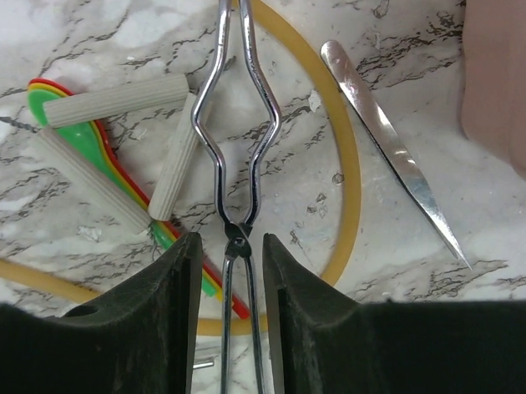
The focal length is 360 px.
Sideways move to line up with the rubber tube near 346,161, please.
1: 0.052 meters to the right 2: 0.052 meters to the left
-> 1
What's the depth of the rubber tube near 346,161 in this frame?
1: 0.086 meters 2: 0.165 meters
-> 2
